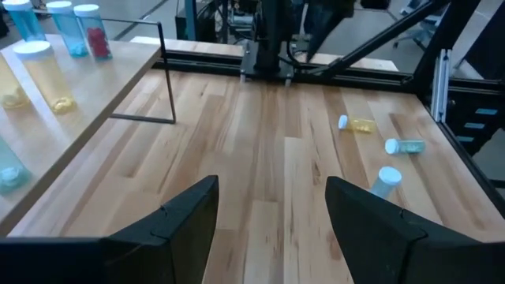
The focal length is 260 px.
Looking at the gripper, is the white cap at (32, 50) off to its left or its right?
My answer: left.
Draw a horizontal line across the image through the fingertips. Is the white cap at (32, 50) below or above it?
In the image, the white cap at (32, 50) is above the fingertips.
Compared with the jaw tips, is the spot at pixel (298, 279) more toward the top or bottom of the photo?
The spot at pixel (298, 279) is closer to the bottom edge than the jaw tips.
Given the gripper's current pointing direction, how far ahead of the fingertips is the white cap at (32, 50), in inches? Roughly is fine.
5 in or so.
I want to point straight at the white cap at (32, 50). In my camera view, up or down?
Up, toward the white cap at (32, 50).
